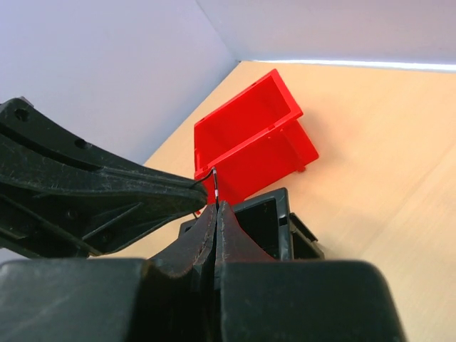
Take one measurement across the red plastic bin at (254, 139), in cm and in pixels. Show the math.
Real size ≈ 12.9 cm
Opposite edges: (223, 104), (272, 183)
Size in the image = √((272 - 223)² + (183 - 104)²) = 93 px
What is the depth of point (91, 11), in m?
0.545
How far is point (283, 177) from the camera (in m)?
0.354
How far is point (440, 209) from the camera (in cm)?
22.4
